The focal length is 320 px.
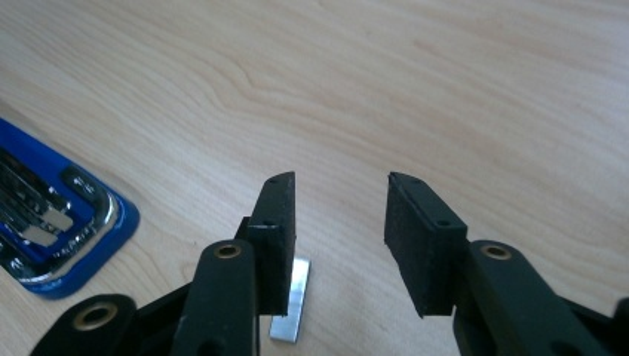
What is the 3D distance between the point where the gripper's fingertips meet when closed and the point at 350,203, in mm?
64

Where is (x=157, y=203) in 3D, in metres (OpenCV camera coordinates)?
(-0.086, 0.014, 0.178)

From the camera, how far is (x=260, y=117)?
0.21 m

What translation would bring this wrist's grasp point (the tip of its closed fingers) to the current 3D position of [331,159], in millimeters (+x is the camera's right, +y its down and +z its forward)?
(2, -20, 78)

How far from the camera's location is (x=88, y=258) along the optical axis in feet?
0.50

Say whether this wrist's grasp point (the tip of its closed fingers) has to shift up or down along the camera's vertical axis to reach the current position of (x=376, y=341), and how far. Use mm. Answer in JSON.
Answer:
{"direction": "down", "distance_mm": 64}

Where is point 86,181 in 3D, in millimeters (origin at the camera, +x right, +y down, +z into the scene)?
(-119, 2, 168)

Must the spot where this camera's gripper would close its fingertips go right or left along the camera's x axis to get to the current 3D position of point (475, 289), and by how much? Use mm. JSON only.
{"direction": "right", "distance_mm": 23}

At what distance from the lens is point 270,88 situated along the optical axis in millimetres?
221

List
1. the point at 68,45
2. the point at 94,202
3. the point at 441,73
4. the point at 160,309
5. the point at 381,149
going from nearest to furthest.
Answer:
the point at 160,309
the point at 94,202
the point at 381,149
the point at 441,73
the point at 68,45

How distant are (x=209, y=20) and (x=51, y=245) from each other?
201mm

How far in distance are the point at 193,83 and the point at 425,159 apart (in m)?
0.16

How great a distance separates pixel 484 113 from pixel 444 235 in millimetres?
167

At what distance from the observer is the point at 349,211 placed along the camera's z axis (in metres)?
0.17

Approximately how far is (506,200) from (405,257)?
0.12m

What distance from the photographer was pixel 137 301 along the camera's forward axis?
0.15 metres

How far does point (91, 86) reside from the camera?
0.744 ft

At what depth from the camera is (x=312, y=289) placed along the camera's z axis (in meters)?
0.15

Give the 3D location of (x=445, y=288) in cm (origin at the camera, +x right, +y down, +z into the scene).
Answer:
(3.1, 2.5, 7.4)

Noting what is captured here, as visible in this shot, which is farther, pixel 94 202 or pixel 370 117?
pixel 370 117

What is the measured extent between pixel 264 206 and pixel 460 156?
148mm

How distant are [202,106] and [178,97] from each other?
0.065ft

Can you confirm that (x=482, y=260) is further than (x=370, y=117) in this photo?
No

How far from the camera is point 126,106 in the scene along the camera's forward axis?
216mm

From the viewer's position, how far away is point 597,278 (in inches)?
6.03

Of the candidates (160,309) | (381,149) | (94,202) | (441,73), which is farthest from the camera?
(441,73)
